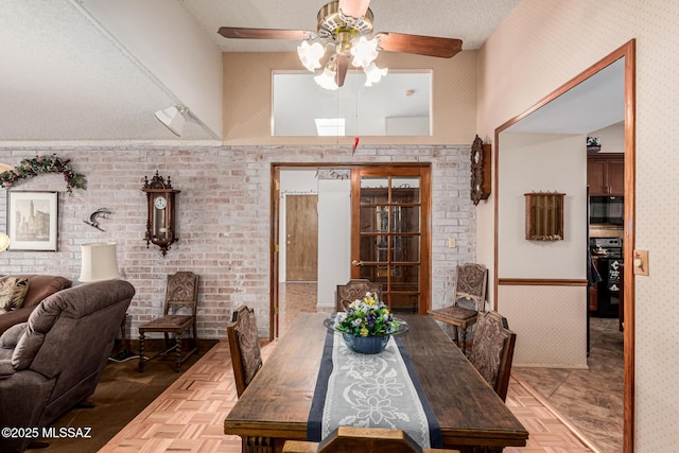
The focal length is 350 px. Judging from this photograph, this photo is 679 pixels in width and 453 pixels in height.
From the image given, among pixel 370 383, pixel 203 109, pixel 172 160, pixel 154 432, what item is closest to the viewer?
pixel 370 383

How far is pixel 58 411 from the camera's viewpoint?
2.30 m

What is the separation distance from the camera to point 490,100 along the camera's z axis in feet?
11.3

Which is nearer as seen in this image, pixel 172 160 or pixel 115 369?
pixel 115 369

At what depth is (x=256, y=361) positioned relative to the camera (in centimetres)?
193

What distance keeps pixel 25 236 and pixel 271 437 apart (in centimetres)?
432

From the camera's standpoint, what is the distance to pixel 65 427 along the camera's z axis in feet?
7.64

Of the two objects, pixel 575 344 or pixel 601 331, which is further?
pixel 601 331

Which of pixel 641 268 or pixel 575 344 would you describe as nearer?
pixel 641 268

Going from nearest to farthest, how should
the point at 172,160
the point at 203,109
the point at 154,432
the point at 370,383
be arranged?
1. the point at 370,383
2. the point at 154,432
3. the point at 203,109
4. the point at 172,160

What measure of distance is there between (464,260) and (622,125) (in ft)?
11.0

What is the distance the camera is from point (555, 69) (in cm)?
235

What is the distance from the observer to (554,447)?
7.06ft

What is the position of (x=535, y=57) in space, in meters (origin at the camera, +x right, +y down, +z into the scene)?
(1.44, -1.24, 2.61)

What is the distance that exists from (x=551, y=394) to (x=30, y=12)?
415 cm

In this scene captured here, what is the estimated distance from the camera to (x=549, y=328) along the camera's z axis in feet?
11.0

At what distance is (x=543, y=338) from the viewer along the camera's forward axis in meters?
3.34

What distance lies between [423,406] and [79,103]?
334cm

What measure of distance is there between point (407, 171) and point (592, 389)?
2.60 m

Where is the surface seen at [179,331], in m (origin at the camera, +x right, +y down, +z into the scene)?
(-1.50, 0.98, 3.31)

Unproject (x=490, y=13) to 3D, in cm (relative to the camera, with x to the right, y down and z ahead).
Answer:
(130, -183, 304)

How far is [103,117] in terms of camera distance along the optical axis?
3.19 meters

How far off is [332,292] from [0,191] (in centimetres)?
432
